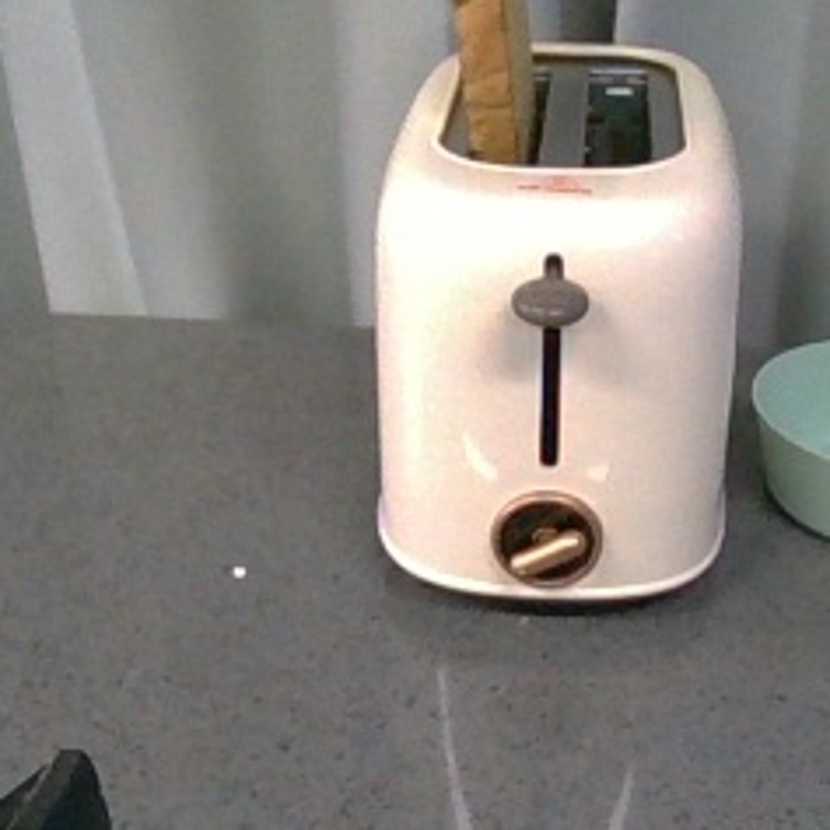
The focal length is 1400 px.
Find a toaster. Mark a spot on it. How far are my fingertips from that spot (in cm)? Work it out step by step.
Where the fingertips would meet: pixel (650, 812), depth ≈ 10.2 cm
Toaster: pixel (555, 295), depth ≈ 43.6 cm
Ahead = object depth − fingertip depth = 43.6 − 10.2 = 33.4 cm
Right of the fingertips ≈ 0.0 cm
Down from the fingertips ≈ -9.0 cm
Straight-line distance = √(ahead² + right² + down²) = √(33.4² + 0.0² + (-9.0)²) = 34.6 cm
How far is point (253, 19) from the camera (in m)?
0.705
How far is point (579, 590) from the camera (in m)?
0.510
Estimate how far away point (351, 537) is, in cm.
58.5
